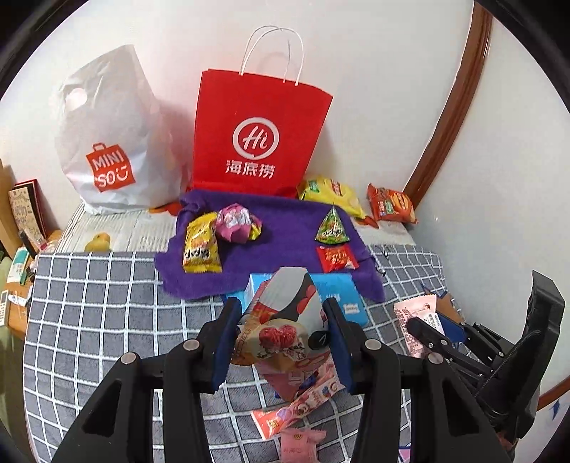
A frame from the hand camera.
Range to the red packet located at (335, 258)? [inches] 15.3
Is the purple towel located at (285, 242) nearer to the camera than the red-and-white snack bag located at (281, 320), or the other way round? red-and-white snack bag
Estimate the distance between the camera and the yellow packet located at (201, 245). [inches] 11.3
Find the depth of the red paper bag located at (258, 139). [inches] 14.3
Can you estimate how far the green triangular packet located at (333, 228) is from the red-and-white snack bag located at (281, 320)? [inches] 14.0
